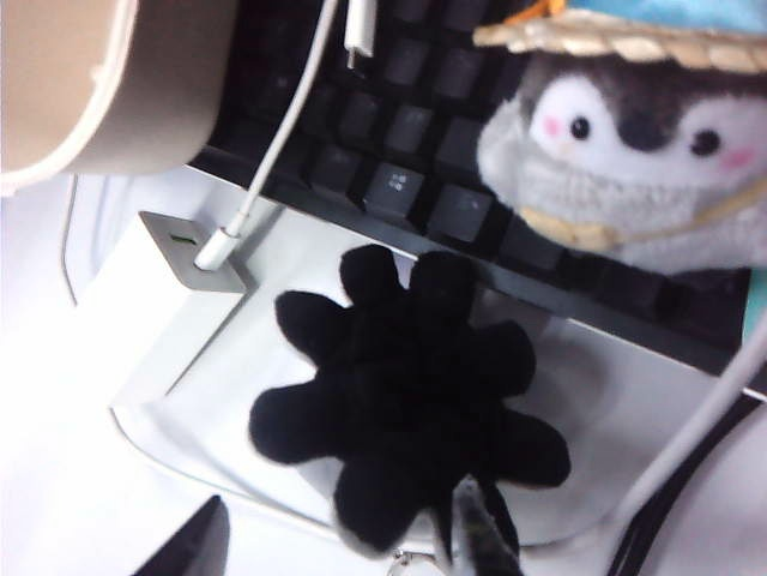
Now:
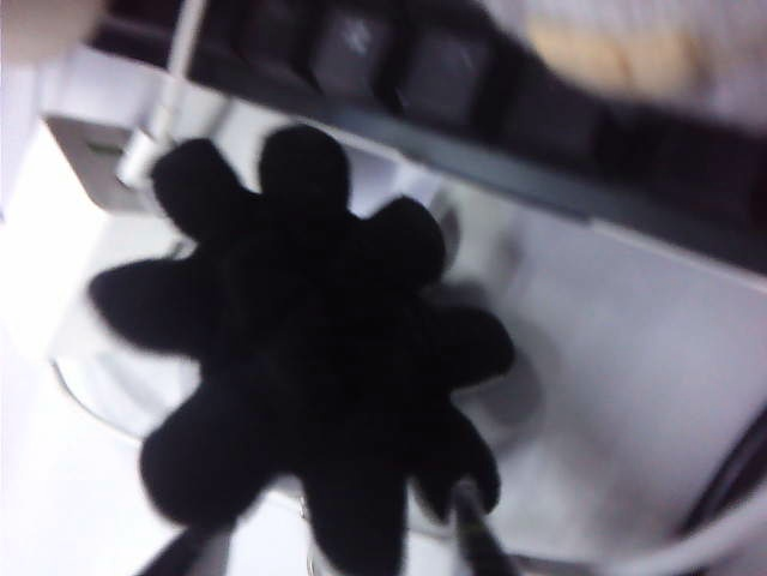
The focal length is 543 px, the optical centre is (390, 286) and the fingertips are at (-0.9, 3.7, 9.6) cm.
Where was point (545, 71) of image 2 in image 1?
[526, 222]
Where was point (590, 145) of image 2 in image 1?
[556, 267]
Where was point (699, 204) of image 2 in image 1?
[626, 307]
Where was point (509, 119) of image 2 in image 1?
[503, 245]
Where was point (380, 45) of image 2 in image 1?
[416, 190]
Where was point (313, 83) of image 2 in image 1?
[361, 207]
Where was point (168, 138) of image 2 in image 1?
[238, 235]
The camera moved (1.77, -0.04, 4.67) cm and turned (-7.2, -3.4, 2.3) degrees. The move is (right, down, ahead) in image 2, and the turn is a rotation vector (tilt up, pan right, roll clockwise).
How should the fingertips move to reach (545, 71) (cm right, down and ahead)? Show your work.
Match in image 1: (526, 222)
Lens distortion: small
With the camera's turn undone = (526, 222) rotated by (7.2, 3.4, -2.3) degrees = (560, 143)
Shift in y = 143 - 71 = 72 px
Pixels from centre = 143 - 286 = -143 px
Depth = (focal length * move down - pixels from centre * move ahead) / shift = (543 * (-0.04) - (-143) * 4.67) / 72 = (-21.72 - (-667.81)) / 72 = 646.09 / 72 = 9.0 cm
Right of the camera = (x - centre x) * depth / focal length = (545 - 390) * 9.0 / 543 = 2.6 cm
Down from the camera = (y - centre y) * depth / focal length = (71 - 286) * 9.0 / 543 = -3.6 cm
From the fingertips = (right, down, depth) - fingertips = (2.6, -3.6, 9.0) - (-0.9, 3.7, 9.6) = (3.5, -7.3, -0.6) cm
Between the fingers? no
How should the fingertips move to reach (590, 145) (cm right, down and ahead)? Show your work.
Match in image 1: (556, 267)
Lens distortion: small
With the camera's turn undone = (556, 267) rotated by (7.2, 3.4, -2.3) degrees = (592, 189)
Shift in y = 189 - 145 = 44 px
Pixels from centre = 189 - 286 = -97 px
Depth = (focal length * move down - pixels from centre * move ahead) / shift = (543 * (-0.04) - (-97) * 4.67) / 44 = (-21.72 - (-452.99)) / 44 = 431.27 / 44 = 9.8 cm
Right of the camera = (x - centre x) * depth / focal length = (590 - 390) * 9.8 / 543 = 3.6 cm
Down from the camera = (y - centre y) * depth / focal length = (145 - 286) * 9.8 / 543 = -2.5 cm
From the fingertips = (right, down, depth) - fingertips = (3.6, -2.5, 9.8) - (-0.9, 3.7, 9.6) = (4.5, -6.2, 0.2) cm
Between the fingers? no
